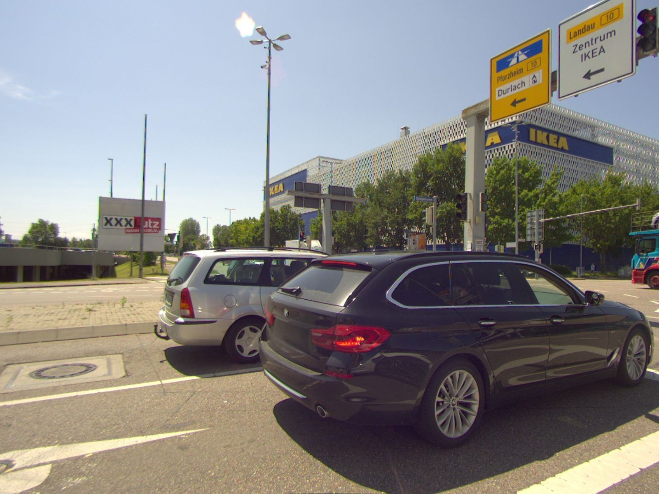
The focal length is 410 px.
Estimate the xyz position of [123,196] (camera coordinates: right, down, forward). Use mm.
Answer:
(-17100, -4058, 33935)

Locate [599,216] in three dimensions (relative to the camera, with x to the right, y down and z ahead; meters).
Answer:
(36.97, -3.98, 55.11)

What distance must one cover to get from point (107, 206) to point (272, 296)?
3493 cm

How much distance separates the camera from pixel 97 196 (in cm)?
3316

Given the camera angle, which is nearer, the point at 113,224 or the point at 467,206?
the point at 467,206

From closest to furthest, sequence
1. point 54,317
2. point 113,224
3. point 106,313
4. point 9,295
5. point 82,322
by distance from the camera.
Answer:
point 82,322, point 54,317, point 106,313, point 9,295, point 113,224

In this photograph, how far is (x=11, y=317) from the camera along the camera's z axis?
7.79 m

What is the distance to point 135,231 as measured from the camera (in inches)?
1349

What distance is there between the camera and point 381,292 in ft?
9.89

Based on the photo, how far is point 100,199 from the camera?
33280mm

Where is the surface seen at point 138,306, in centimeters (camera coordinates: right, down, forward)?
(-446, 133, 951)

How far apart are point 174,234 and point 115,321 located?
2391 cm

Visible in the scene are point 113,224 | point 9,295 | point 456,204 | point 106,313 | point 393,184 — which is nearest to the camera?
point 106,313

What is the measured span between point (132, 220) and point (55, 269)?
86.1ft

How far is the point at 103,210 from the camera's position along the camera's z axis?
33.3m

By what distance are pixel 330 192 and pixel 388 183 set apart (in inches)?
1887

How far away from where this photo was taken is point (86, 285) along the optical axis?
20.8 meters

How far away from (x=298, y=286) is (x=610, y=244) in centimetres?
7044

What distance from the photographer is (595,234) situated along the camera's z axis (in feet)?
183

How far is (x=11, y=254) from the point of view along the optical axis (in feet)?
98.0

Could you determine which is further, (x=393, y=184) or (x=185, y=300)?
(x=393, y=184)

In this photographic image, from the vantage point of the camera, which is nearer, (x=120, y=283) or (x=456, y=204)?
(x=456, y=204)

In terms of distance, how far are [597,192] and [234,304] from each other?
59405mm
